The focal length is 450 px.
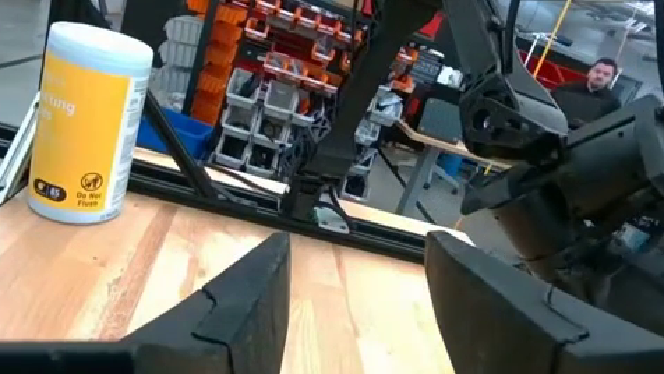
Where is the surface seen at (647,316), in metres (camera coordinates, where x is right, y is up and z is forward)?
(0.197, -0.080, 0.290)

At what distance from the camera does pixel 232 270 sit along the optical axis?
0.08 m

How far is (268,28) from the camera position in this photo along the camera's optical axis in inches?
85.88

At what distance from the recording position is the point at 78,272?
0.45 metres

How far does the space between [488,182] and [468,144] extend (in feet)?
0.11

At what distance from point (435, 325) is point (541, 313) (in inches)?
21.96

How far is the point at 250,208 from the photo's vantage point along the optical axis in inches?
26.25

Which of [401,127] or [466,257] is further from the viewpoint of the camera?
[401,127]

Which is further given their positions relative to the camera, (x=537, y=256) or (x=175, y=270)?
(x=175, y=270)

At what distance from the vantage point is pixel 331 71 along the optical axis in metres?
2.24

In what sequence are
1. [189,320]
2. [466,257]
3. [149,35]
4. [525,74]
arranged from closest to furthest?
[189,320] < [466,257] < [525,74] < [149,35]

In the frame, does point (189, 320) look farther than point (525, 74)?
No

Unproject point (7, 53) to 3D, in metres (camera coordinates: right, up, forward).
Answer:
(-2.544, 1.045, 3.364)

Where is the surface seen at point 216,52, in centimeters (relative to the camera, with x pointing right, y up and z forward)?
(-65.0, 76.0, 248.9)

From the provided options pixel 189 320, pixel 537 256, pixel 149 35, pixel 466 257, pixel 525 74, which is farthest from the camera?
pixel 149 35

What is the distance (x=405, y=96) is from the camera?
239.7cm

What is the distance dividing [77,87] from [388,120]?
1.92m

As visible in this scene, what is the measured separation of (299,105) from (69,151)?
182.9 cm

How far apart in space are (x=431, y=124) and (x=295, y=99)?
0.71m

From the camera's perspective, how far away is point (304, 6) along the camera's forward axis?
213.1cm

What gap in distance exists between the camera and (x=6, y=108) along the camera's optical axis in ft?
8.54

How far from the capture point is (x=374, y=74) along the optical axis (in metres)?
0.57

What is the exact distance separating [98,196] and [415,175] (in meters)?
2.35
